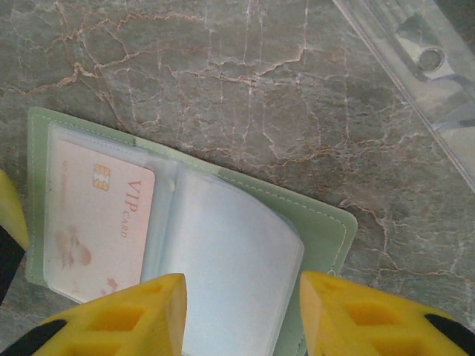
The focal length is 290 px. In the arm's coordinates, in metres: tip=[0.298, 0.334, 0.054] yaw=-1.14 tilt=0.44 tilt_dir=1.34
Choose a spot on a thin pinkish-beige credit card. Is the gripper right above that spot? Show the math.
Thin pinkish-beige credit card: at (99, 193)
Spot straight below the gripper: (265, 248)
Error right in the image ≈ -0.078 m
Error up in the image ≈ 0.018 m
Image right, in the arm's axes = (cos(yaw), sin(yaw)) = (cos(-1.14), sin(-1.14)) = (0.418, -0.909)
Image up, in the arm's axes = (-sin(yaw), cos(yaw)) = (0.909, 0.418)
Move = error right * image right + error up * image up = -0.078 * (0.418, -0.909) + 0.018 * (0.909, 0.418) = (-0.016, 0.078) m
New position = tip + move = (0.298, 0.334) + (-0.016, 0.078) = (0.282, 0.412) m
Length of the move = sqrt((-0.016)^2 + 0.078^2) = 0.080 m
Lined up (within 0.02 m)? 0.080 >= 0.02, so no
